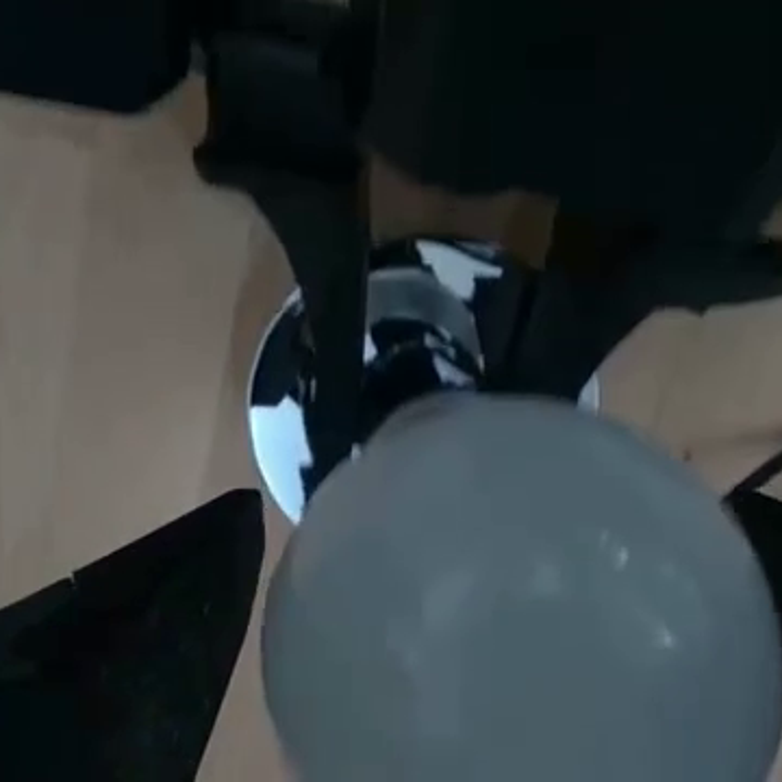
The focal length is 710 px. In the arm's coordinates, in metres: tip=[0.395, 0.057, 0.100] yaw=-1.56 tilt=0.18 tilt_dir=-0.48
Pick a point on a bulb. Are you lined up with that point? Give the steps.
Bulb: pixel (520, 587)
Going straight down, the gripper lands at: (494, 514)
Offset right in the picture ≈ -0.004 m
Offset up in the picture ≈ 0.006 m (as if seen from straight overhead; perspective puts the point's pixel below the landing spot)
Picture right, in the arm's axes = (cos(yaw), sin(yaw)) = (cos(-1.56), sin(-1.56)) = (0.011, -1.000)
Picture up, in the arm's axes = (-sin(yaw), cos(yaw)) = (1.000, 0.011)
Move = offset right · picture right + offset up · picture up = -0.004 · (0.011, -1.000) + 0.006 · (1.000, 0.011) = (0.006, 0.004) m
Goal = tip + move = (0.395, 0.057) + (0.006, 0.004) = (0.401, 0.061) m
Length of the move = √(0.006² + 0.004²) = 0.007 m
Lined up (within 0.02 m)? 0.007 < 0.02, so yes
